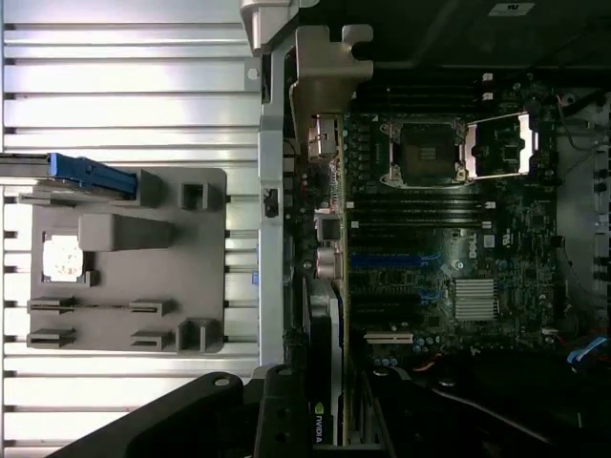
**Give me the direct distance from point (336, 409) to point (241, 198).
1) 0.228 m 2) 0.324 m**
2

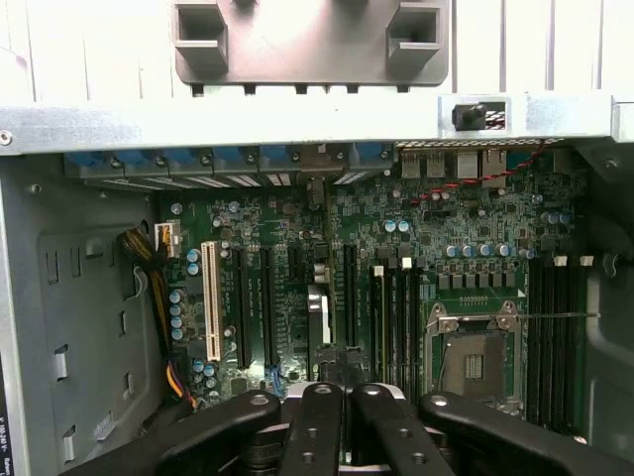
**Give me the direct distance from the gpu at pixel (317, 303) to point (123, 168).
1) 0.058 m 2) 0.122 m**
2

